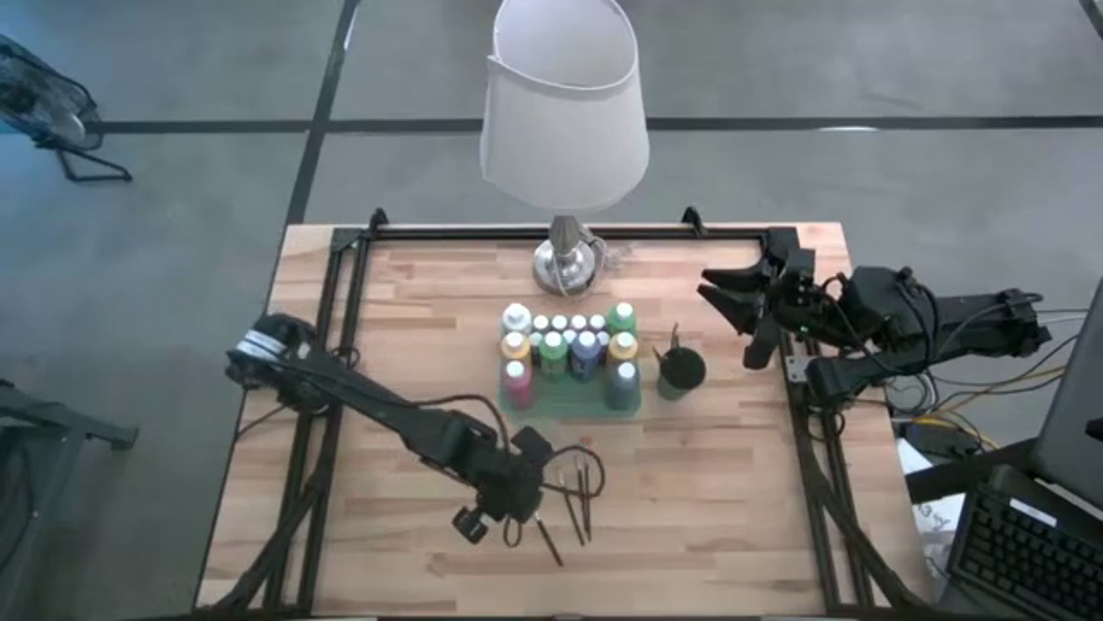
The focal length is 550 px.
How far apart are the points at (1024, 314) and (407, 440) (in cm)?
80.0
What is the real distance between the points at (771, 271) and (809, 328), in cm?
8.7
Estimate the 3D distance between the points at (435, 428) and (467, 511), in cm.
19.4
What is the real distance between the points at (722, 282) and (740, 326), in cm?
6.8
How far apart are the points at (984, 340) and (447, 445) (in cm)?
77.1
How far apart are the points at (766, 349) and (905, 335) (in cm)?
16.3
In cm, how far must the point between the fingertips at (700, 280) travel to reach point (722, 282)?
3.3
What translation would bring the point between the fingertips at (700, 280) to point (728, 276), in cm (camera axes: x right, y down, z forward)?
3.6, -0.5, 0.0
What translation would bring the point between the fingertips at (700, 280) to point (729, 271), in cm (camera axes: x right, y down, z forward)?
3.9, -1.1, 0.2
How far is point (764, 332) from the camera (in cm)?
62.0
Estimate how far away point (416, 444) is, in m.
0.684
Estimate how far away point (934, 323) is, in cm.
66.4
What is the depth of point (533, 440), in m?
0.849
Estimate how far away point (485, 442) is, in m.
0.727
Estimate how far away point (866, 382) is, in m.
0.882
